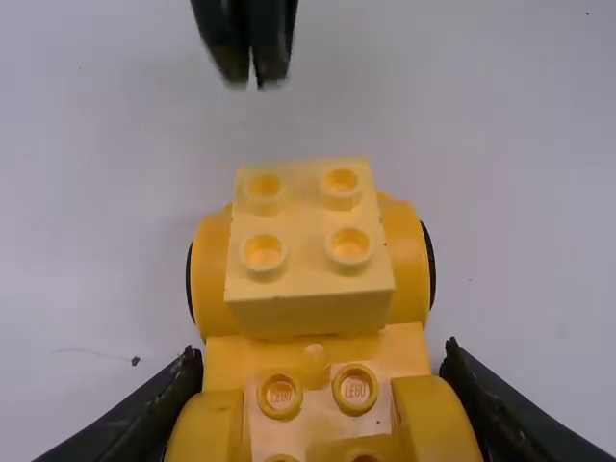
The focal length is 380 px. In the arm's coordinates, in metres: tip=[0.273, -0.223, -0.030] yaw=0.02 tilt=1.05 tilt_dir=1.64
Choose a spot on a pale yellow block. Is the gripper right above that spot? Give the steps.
Pale yellow block: pixel (309, 262)
Where the gripper would land: (318, 371)
Error right in the picture ≈ 0.002 m
Error up in the picture ≈ 0.013 m
Picture right, in the arm's axes = (cos(yaw), sin(yaw)) = (cos(0.02), sin(0.02)) = (1.000, 0.020)
Picture up, in the arm's axes = (-sin(yaw), cos(yaw)) = (-0.020, 1.000)
Move = error right · picture right + error up · picture up = 0.002 · (1.000, 0.020) + 0.013 · (-0.020, 1.000) = (0.002, 0.013) m
Target = tip + move = (0.273, -0.223) + (0.002, 0.013) = (0.275, -0.210) m
Length of the move = √(0.002² + 0.013²) = 0.013 m
Lined up (within 0.02 m)? 0.013 < 0.02, so yes
